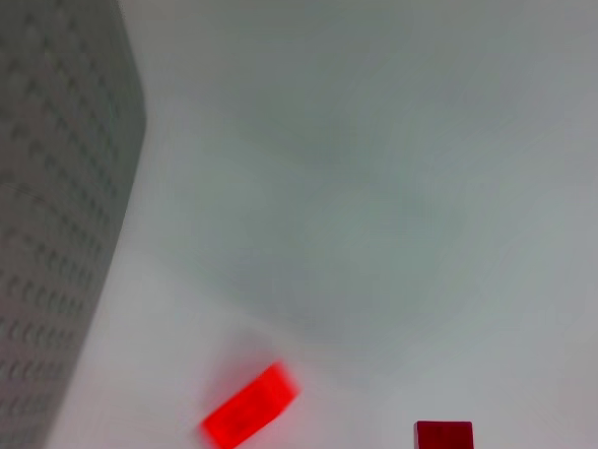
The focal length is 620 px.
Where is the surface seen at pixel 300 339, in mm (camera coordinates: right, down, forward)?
(0, 47, 252)

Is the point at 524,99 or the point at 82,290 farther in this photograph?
the point at 524,99

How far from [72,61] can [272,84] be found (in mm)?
126

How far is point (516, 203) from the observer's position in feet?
0.880

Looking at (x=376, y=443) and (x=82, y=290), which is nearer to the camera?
(x=82, y=290)

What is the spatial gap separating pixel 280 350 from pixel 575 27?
0.193 metres

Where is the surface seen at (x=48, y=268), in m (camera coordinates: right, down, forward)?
(-0.069, 0.012, 0.172)

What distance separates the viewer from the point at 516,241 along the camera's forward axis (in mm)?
266

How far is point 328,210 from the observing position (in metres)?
0.261

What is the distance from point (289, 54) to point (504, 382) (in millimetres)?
166

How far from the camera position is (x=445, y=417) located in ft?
0.828

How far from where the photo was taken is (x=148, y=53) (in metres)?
0.266

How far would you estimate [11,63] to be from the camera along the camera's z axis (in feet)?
0.399

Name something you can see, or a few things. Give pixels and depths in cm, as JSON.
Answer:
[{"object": "block", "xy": [246, 406], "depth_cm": 23.7}]

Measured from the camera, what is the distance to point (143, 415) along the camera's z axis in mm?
242

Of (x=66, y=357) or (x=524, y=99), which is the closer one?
(x=66, y=357)

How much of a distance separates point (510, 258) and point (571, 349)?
45 millimetres

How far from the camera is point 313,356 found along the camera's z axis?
25.1cm
